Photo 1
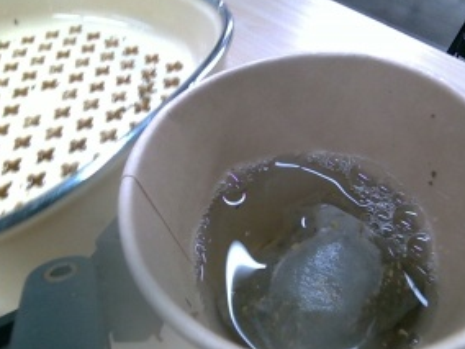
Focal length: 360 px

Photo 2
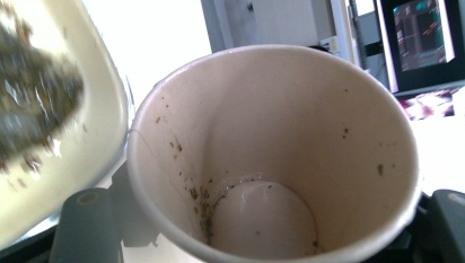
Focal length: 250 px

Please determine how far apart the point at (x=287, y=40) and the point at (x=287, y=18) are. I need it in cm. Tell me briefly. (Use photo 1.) approx 4.4 centimetres
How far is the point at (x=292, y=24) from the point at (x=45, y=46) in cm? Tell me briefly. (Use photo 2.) My estimate is 148.6 centimetres.
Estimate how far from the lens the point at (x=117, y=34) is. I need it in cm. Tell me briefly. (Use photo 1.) Roughly 18.3 centimetres.
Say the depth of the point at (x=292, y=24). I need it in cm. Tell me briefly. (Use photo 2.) It's about 141.9 centimetres away.
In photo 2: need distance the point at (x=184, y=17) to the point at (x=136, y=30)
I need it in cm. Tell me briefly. About 9.9 centimetres, straight-line.
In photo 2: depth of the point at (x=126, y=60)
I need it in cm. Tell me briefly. Looks like 28.1 centimetres.
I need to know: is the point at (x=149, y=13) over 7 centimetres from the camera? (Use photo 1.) yep
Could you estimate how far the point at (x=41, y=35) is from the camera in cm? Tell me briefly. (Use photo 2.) 12.6 centimetres, roughly.
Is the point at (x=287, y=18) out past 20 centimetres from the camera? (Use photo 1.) yep
